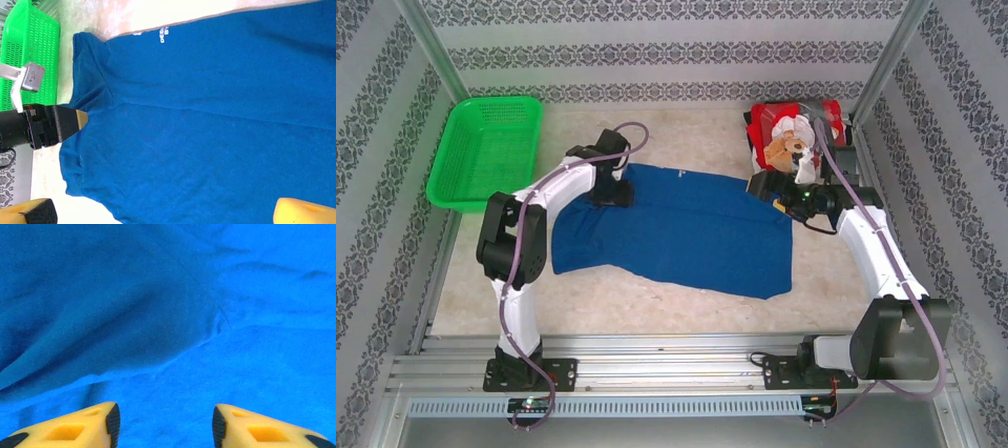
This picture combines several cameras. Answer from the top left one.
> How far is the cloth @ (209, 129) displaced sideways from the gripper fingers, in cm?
5.9 cm right.
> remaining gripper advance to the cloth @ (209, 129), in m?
0.191 m.
